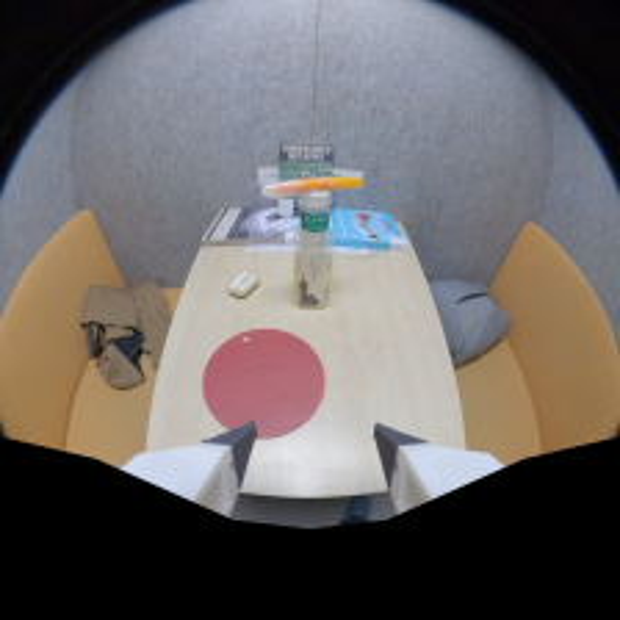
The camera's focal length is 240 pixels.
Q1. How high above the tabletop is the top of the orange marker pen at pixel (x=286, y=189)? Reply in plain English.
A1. It reaches 22.1 centimeters.

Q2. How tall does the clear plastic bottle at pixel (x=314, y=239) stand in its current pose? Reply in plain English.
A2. Its top is 19.8 centimeters up.

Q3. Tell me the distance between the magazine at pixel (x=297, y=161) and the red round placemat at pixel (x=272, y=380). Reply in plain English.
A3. I get 53.7 centimeters.

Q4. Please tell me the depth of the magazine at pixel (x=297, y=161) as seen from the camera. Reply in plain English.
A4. 54.7 centimeters.

